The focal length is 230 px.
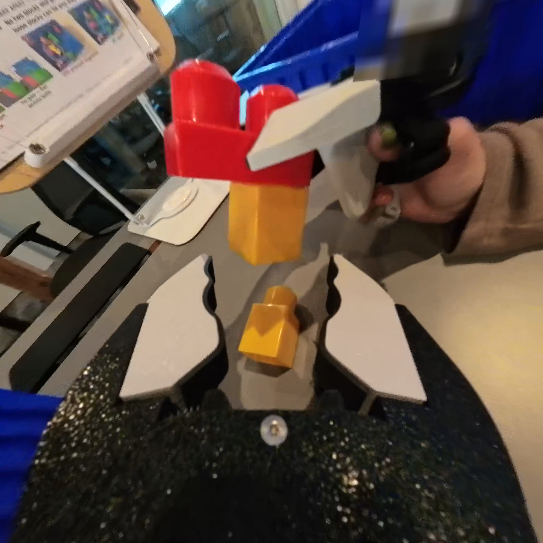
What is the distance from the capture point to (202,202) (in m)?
0.373

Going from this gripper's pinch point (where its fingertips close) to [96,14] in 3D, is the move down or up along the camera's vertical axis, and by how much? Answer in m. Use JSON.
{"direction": "up", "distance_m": 0.308}

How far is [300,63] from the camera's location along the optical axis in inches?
9.94

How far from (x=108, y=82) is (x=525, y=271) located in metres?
0.467

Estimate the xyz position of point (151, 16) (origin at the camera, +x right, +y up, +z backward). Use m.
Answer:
(-0.168, 0.357, -0.319)

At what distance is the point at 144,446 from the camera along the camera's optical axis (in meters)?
0.047

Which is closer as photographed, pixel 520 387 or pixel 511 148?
pixel 520 387

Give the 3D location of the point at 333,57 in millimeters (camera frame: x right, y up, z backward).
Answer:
(63, 218, -233)

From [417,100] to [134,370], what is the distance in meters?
0.150

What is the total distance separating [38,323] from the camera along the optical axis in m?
0.389

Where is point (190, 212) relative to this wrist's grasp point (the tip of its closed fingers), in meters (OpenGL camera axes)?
(-0.133, 0.089, -0.231)

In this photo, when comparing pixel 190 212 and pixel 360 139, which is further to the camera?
pixel 190 212

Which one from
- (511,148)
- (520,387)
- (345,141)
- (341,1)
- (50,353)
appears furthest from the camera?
(341,1)

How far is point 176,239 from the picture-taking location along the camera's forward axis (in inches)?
13.65

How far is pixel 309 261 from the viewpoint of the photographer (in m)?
0.223

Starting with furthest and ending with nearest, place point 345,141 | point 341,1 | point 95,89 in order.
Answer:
point 341,1 > point 95,89 > point 345,141

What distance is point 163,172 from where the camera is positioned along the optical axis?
277.0 cm

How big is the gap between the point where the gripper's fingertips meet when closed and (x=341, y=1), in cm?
51.4

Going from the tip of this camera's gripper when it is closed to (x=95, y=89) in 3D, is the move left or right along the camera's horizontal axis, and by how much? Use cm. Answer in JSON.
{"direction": "left", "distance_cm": 22.0}

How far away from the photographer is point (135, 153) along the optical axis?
97.34 inches

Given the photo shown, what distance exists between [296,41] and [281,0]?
158.99 inches

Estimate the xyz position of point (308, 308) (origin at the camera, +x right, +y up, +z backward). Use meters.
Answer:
(0.032, -0.032, -0.195)

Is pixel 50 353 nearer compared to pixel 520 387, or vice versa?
pixel 520 387

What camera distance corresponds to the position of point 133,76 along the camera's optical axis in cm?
29.5

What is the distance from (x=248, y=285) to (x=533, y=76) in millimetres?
295

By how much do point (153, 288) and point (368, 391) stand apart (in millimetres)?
307

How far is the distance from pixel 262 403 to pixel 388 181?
0.546ft
